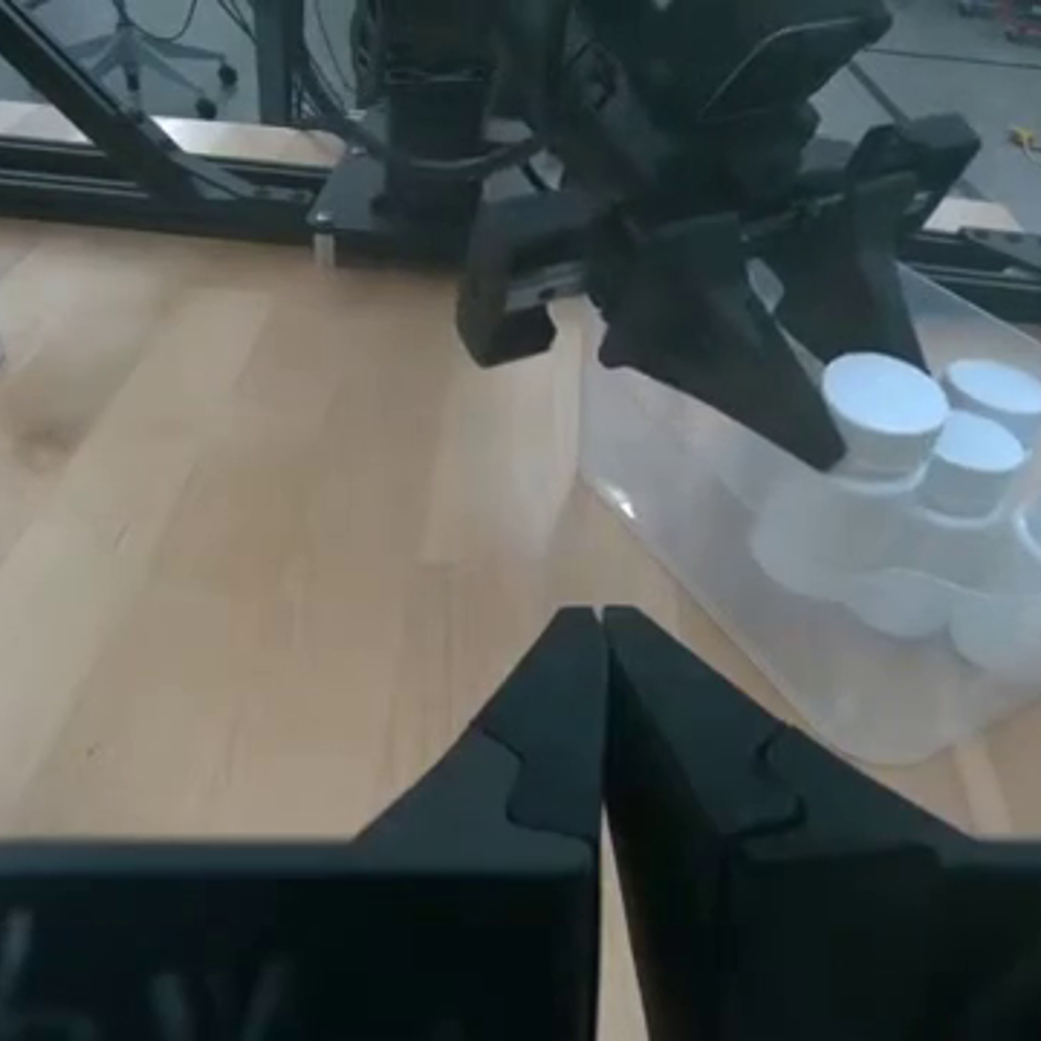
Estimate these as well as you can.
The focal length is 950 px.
- Please report the distance between the lens and the white cap near (883,394). Measure in cm.
- 27.3 cm.
- For a two-finger grasp, how wide is the white cap near (883,394) in cm?
- 3.5 cm.
